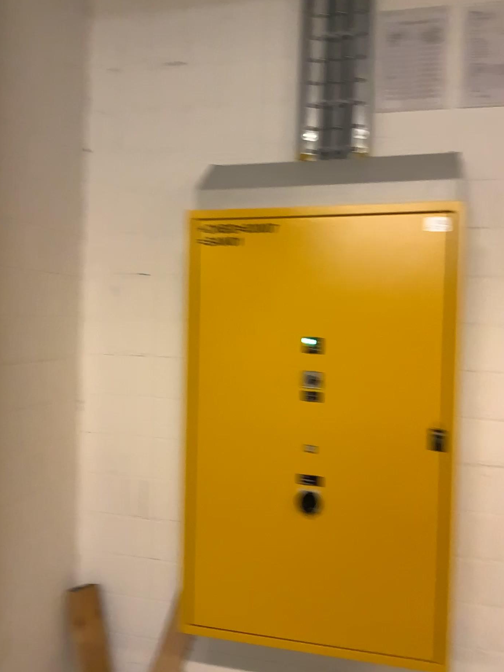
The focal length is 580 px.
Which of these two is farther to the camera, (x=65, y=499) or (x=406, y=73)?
(x=65, y=499)

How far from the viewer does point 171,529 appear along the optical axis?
2165mm

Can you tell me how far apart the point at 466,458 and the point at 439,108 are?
1116 millimetres

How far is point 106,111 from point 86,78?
0.47 ft

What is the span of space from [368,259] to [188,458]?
3.29 feet

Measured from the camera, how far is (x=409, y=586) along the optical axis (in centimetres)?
162

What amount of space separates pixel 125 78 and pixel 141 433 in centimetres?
133

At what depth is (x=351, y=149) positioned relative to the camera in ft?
6.35

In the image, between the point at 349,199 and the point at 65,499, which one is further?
the point at 65,499

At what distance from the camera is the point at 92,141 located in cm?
214

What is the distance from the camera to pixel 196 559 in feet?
5.95

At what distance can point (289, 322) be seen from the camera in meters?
1.70

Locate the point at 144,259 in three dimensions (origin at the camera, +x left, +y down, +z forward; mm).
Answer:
(403, -288, 2175)

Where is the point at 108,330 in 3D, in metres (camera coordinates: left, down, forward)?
(0.54, -0.02, 2.21)

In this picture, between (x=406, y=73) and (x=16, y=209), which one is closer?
(x=16, y=209)

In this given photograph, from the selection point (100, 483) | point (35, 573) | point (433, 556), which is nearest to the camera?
point (433, 556)

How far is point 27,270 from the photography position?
69.5 inches

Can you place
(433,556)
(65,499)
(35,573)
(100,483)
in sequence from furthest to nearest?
(100,483) > (65,499) > (35,573) > (433,556)

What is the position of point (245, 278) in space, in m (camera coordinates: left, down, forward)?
(0.02, -0.17, 1.74)

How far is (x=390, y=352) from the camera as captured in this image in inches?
63.9

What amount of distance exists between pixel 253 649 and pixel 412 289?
138 cm

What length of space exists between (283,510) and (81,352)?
93 centimetres

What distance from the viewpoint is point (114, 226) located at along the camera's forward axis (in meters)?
2.19
